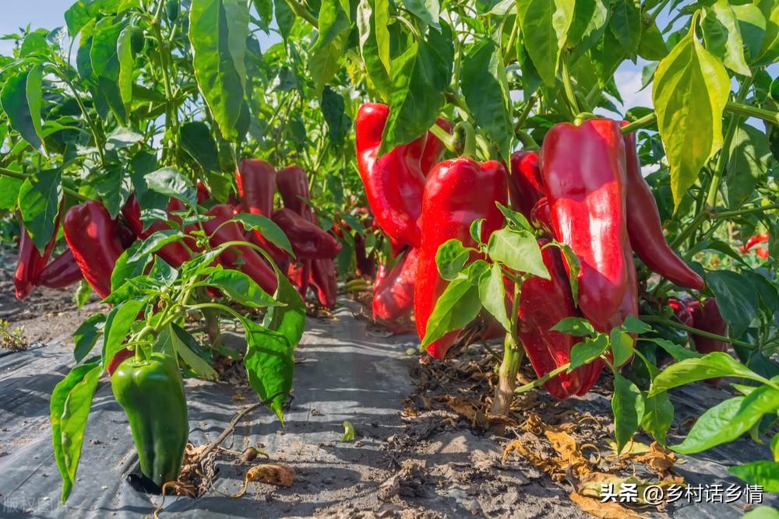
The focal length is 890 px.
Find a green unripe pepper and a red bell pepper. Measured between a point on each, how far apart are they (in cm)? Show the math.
Green unripe pepper: pixel (154, 412), depth ≈ 68.3 cm
Red bell pepper: pixel (590, 209), depth ≈ 70.7 cm
Offset across the image ≈ 37.6 cm
Depth offset = 70.7 - 68.3 = 2.4 cm
Distance = √(offset across the image² + depth offset²) = √(37.6² + 2.4²) = 37.7 cm
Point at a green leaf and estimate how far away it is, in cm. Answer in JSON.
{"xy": [689, 109], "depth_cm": 61.8}
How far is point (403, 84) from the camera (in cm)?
69.7
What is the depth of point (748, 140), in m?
0.907
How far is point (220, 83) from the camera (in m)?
0.650
